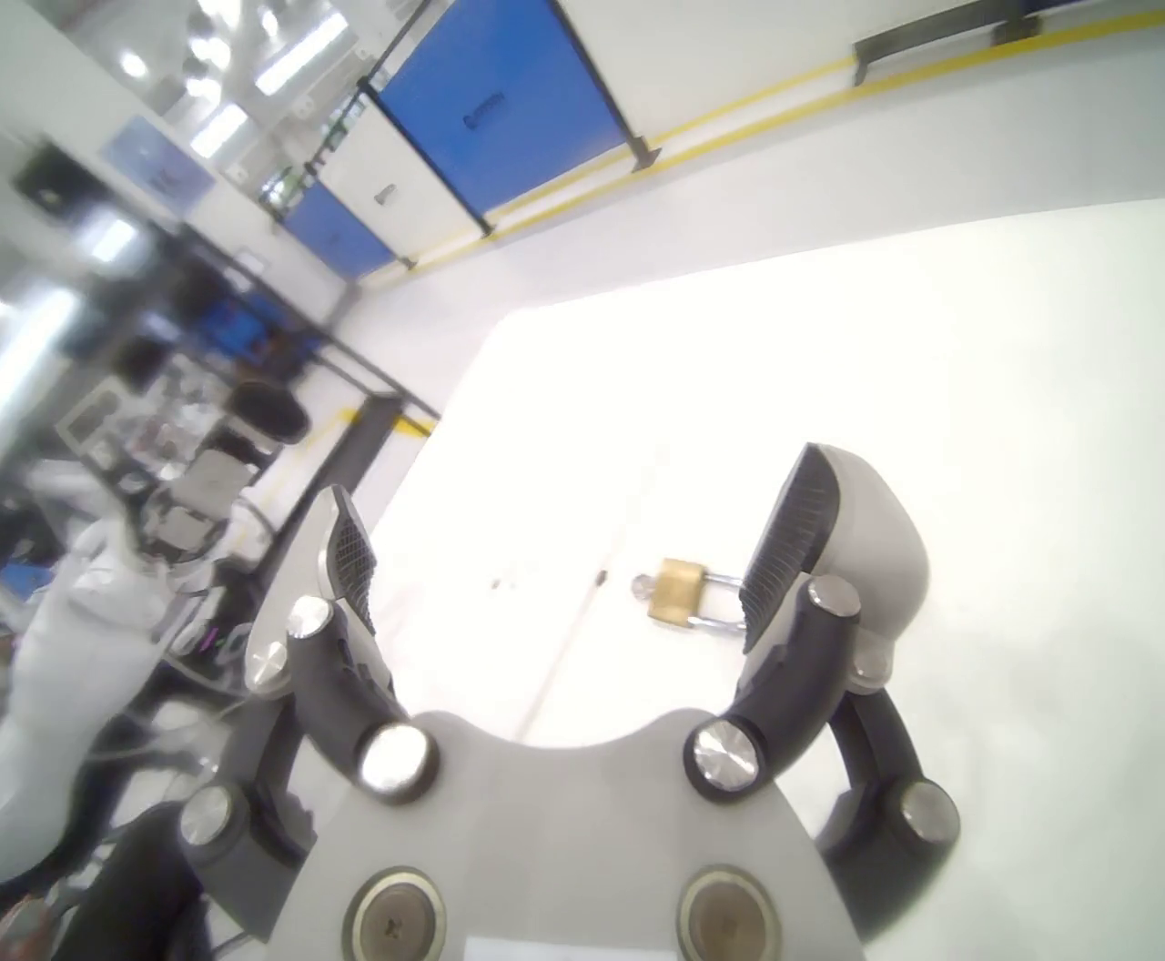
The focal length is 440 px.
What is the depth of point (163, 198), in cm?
354.0
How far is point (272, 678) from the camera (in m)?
0.077
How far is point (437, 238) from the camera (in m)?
3.669
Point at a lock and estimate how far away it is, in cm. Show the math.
Pixel: (673, 595)
Opposite edges: (685, 627), (695, 563)
Size in pixels = √((695 − 685)² + (627 − 563)²) = 65 px
Physical size ≈ 4.4 cm
Distance = focal length × physical size ÷ size in pixels = 440 × 4.4 ÷ 65 = 29.8 cm
